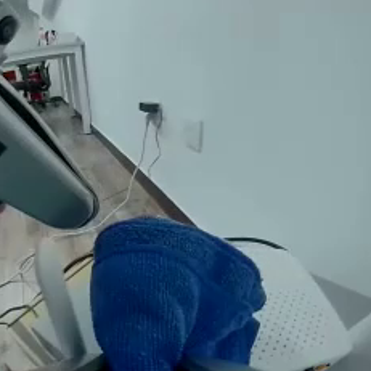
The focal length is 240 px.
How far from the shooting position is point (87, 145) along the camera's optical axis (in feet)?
5.782

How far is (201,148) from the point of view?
28.33 inches

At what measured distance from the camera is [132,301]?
0.089 meters

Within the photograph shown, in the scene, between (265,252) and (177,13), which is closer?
(265,252)

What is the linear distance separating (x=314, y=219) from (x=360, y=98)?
0.220 meters

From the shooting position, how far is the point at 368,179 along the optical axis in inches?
13.60

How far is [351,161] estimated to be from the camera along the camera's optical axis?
36.8 cm

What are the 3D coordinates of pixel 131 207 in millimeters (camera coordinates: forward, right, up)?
(1023, -233, -93)

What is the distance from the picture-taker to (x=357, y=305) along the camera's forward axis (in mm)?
218

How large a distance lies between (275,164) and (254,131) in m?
0.088

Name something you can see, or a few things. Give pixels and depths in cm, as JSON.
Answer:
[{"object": "router", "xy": [296, 310], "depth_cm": 16.6}, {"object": "cloth", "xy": [159, 349], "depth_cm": 8.0}]

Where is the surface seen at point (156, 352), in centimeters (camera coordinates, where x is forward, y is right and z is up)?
(7.9, -1.0, -6.4)

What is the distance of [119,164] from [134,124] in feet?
1.205

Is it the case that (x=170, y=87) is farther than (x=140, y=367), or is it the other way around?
(x=170, y=87)

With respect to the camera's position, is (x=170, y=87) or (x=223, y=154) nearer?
(x=223, y=154)

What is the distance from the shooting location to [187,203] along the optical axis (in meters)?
0.836

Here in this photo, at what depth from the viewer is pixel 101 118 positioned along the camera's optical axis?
1.633 m

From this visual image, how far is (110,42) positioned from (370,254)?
141.8cm
